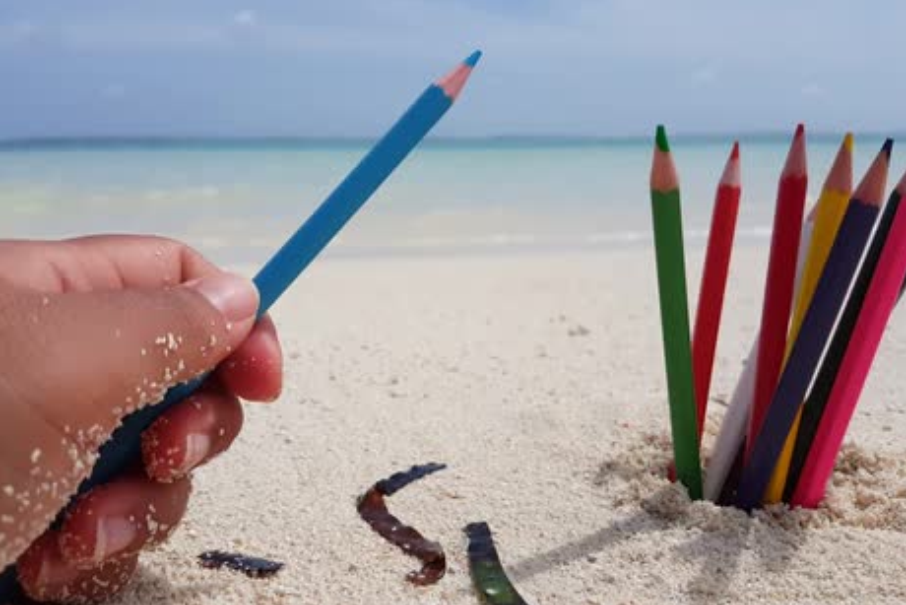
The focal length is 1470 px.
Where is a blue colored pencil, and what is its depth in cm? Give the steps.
Pixel: (814, 330)
Opposite edges: (743, 507), (889, 140)
Apparent span = √((889 - 743)² + (507 - 140)²) = 395 px
Actual span ≈ 10.8 cm
Distance = focal length · actual span / apparent span = 1470 · 10.8 / 395 = 40.2 cm
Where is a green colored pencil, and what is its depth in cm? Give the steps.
Pixel: (674, 314)
Opposite edges: (658, 129), (694, 499)
Apparent span = √((694 - 658)² + (499 - 129)²) = 372 px
Actual span ≈ 10.5 cm
Distance = focal length · actual span / apparent span = 1470 · 10.5 / 372 = 41.5 cm
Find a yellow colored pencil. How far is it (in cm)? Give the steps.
Pixel: (812, 278)
Opposite edges: (769, 499), (847, 133)
Apparent span = √((847 - 769)² + (499 - 133)²) = 374 px
Actual span ≈ 10.4 cm
Distance = focal length · actual span / apparent span = 1470 · 10.4 / 374 = 40.9 cm
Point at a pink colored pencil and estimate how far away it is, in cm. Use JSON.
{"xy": [867, 330], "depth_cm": 40.7}
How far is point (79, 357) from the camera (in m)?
0.325
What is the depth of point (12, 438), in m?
0.314
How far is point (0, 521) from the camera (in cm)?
31.5
